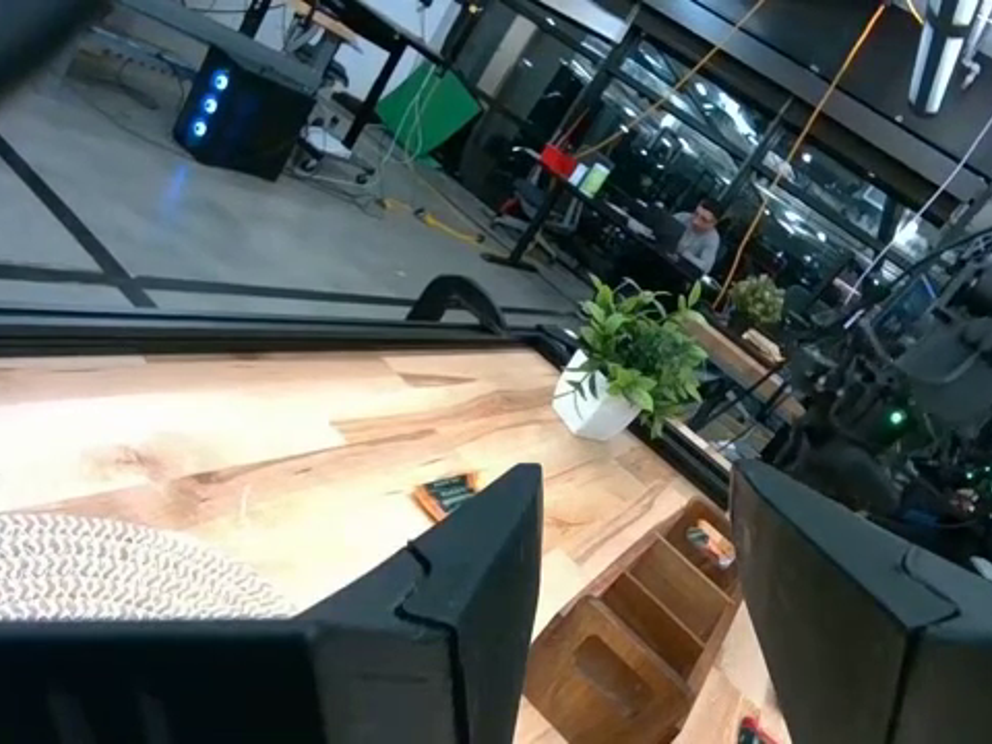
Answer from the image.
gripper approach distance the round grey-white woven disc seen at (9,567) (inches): 3.8
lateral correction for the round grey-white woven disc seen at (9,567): left
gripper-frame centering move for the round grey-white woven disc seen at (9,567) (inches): left by 8.2, then down by 3.3
